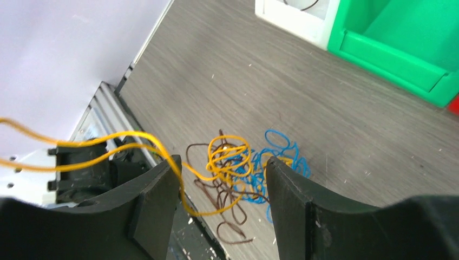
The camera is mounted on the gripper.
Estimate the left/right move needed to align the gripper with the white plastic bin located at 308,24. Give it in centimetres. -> right by 9.6 cm
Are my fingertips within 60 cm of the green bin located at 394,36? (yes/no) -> yes
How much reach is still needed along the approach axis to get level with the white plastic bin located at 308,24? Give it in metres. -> approximately 0.182 m
